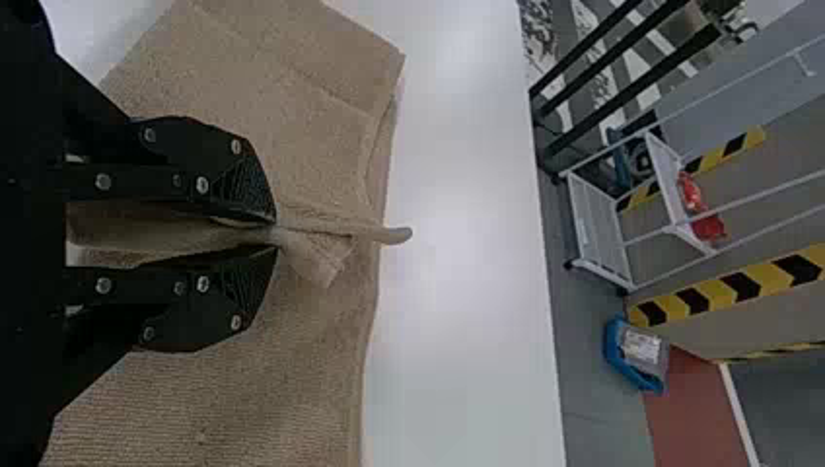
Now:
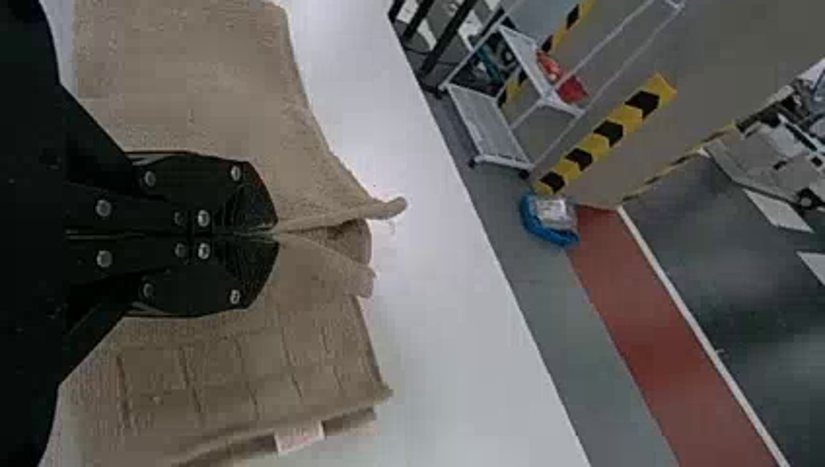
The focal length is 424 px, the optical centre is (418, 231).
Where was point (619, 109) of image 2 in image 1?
[762, 266]
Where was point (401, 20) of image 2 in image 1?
[544, 95]
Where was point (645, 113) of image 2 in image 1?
[795, 281]
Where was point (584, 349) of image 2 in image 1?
out of view
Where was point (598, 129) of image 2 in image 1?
[727, 278]
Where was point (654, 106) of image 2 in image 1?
[812, 278]
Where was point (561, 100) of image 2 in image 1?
[693, 233]
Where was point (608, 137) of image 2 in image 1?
[737, 291]
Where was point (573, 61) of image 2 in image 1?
[720, 199]
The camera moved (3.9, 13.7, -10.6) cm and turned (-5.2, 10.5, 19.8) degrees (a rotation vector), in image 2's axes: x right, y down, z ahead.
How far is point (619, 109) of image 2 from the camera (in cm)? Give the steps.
Match in image 1: (762, 266)
Lens distortion: small
With the camera's turn undone = (762, 266) rotated by (5.2, -10.5, -19.8) degrees = (639, 133)
Shift in y = 133 - 109 = 24 px
Pixels from centre = 133 - 231 = -98 px
Depth = (focal length * move down - pixels from centre * move ahead) / shift = (424 * 13.7 - (-98) * (-10.6)) / 24 = (5808.8 - 1038.8) / 24 = 4770 / 24 = 198.8 cm
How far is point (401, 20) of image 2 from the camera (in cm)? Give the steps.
Match in image 1: (544, 95)
Lens distortion: small
With the camera's turn undone = (544, 95) rotated by (5.2, -10.5, -19.8) degrees = (408, 34)
Shift in y = 34 - 20 = 14 px
Pixels from centre = 34 - 231 = -197 px
Depth = (focal length * move down - pixels from centre * move ahead) / shift = (424 * 13.7 - (-197) * (-10.6)) / 14 = (5808.8 - 2088.2) / 14 = 3720.6 / 14 = 265.8 cm
